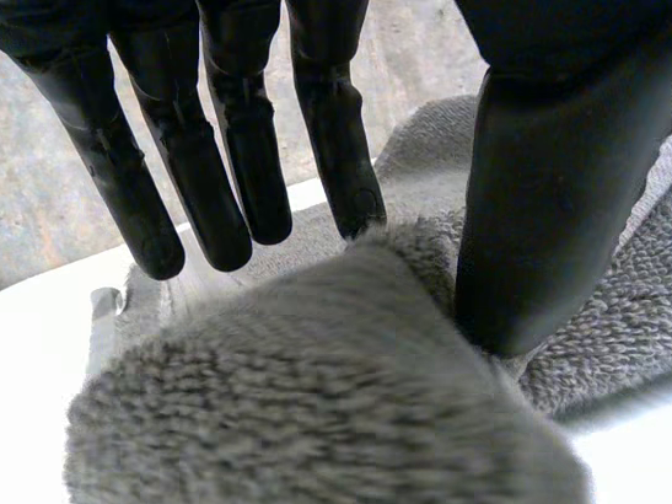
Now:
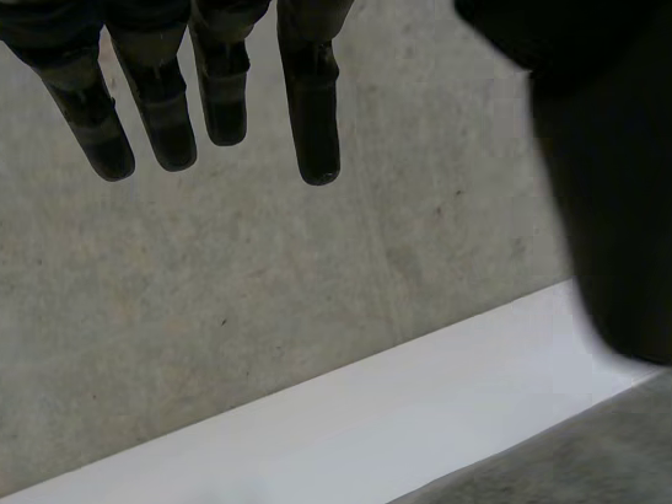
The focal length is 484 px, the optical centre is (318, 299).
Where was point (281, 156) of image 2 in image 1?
out of view
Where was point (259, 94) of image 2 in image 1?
out of view
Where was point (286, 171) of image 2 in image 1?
out of view
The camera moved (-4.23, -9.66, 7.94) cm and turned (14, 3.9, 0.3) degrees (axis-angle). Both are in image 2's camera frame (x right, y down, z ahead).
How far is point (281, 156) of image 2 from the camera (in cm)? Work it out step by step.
In image 1: out of view, so can't triangulate
Depth ≈ 55.9 cm
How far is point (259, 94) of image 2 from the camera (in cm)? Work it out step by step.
In image 1: out of view, so can't triangulate
Depth ≈ 54.5 cm
